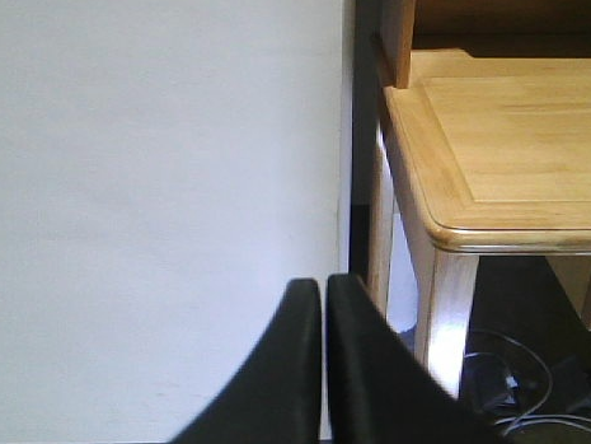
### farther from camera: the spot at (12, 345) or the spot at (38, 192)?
the spot at (12, 345)

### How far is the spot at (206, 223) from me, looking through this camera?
roughly 84.1 cm

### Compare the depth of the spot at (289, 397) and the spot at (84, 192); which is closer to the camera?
the spot at (289, 397)

